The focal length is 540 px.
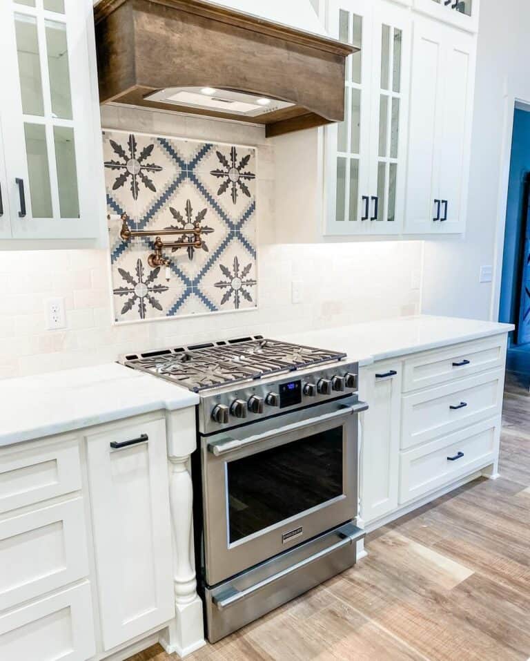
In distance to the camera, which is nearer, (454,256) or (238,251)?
(238,251)

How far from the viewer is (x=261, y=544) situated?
206 cm

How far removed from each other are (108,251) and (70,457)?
0.95 meters

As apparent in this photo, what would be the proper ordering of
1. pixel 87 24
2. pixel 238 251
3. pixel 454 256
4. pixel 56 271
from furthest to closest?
pixel 454 256 > pixel 238 251 > pixel 56 271 > pixel 87 24

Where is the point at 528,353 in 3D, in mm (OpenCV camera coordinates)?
(3116, 277, 6316)

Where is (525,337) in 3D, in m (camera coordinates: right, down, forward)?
(3.18, 0.08, 6.54)

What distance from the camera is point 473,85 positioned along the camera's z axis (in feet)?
10.3

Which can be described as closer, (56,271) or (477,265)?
(56,271)

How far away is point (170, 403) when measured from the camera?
1.76 meters

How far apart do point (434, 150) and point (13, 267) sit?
2.28m

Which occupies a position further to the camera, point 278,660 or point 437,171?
point 437,171

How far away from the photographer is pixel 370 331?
2961 mm

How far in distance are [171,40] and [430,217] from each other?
6.04 feet

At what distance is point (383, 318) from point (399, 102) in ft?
4.12

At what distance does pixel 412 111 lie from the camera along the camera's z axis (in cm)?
284

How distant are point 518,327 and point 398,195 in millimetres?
4230

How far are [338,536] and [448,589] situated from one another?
19.9 inches

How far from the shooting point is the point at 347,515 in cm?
238

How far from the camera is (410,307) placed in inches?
140

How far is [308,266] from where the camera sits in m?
2.94

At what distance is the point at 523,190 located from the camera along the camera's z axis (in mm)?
5988

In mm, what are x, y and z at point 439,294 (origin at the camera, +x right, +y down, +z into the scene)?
(1210, -249, 3717)

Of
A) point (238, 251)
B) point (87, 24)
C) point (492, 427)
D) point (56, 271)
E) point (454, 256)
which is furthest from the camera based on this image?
point (454, 256)
